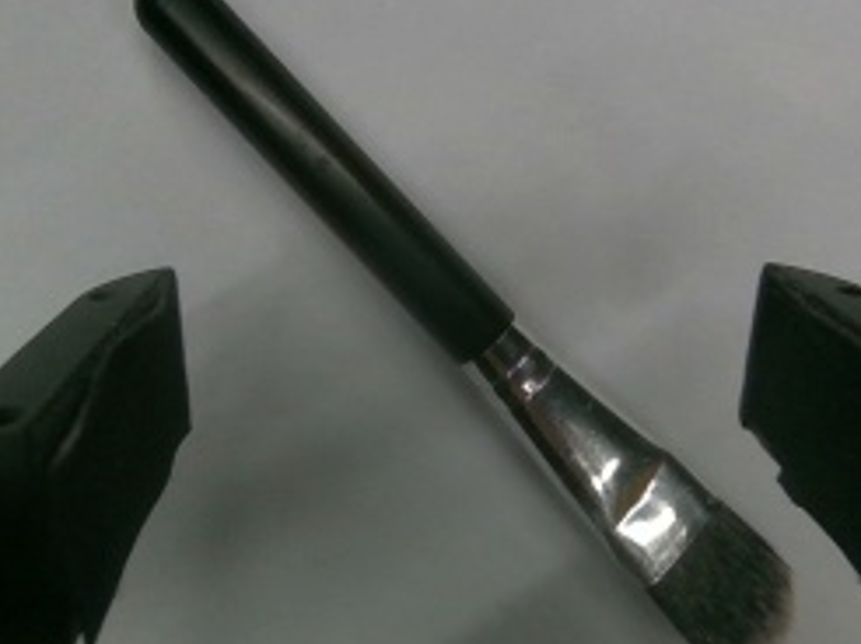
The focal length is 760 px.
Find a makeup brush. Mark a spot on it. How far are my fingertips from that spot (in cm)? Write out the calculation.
Where the fingertips would meet: pixel (457, 313), depth ≈ 11.4 cm
Makeup brush: pixel (708, 568), depth ≈ 11.7 cm
Forward = object depth − fingertip depth = 11.7 − 11.4 = 0.3 cm
Right of the fingertips ≈ 3.9 cm
Down from the fingertips ≈ 4.0 cm
Straight-line distance = √(forward² + right² + down²) = √(0.3² + 3.9² + 4.0²) = 5.6 cm
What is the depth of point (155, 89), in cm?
12.1
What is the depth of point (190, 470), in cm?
12.2
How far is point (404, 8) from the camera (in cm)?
12.4
